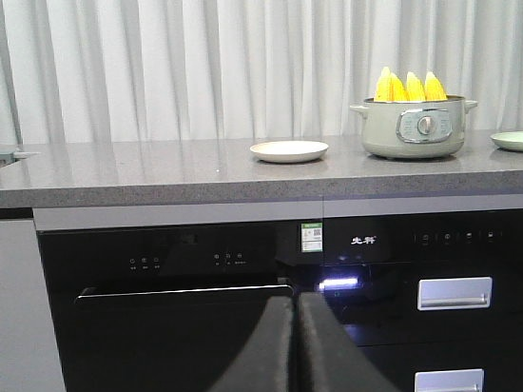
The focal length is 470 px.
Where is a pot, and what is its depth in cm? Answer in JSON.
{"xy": [400, 128], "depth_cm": 105.0}
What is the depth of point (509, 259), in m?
1.04
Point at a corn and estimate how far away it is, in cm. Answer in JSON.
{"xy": [434, 89], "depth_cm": 117.3}
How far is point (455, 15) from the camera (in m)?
1.49
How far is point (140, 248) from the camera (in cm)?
99.1
